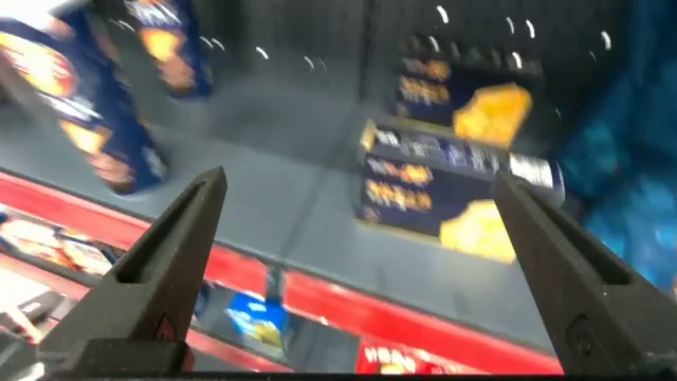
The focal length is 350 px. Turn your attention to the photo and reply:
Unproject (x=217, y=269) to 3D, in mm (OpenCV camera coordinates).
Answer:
(-121, 80, 348)

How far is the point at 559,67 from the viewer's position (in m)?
0.406

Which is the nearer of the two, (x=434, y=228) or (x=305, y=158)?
(x=434, y=228)

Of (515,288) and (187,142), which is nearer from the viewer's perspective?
(515,288)

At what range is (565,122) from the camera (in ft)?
1.472

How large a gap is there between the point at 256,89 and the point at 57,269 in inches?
22.88

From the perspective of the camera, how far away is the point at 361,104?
0.501 meters

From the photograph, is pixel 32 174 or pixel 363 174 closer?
pixel 363 174

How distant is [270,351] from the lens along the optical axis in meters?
0.646

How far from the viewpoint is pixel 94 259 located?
64.2cm

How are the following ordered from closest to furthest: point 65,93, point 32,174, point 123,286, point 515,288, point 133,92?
point 123,286
point 65,93
point 515,288
point 32,174
point 133,92

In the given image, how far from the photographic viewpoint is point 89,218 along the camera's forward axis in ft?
1.224

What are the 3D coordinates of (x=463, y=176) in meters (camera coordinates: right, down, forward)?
(0.104, -0.012, 0.282)

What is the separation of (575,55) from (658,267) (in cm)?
24.7

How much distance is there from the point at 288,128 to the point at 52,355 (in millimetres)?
413

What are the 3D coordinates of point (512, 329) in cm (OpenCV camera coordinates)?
(15.3, 12.2, 29.9)

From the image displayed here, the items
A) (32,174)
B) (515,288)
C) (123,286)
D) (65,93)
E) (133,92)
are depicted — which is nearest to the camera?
(123,286)

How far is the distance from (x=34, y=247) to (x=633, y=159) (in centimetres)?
94.8

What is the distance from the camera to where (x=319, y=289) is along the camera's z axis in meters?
0.322

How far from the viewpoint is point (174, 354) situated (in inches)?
2.38

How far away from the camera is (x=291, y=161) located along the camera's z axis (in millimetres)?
419

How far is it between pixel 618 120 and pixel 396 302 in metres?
0.288

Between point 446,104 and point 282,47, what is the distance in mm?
245
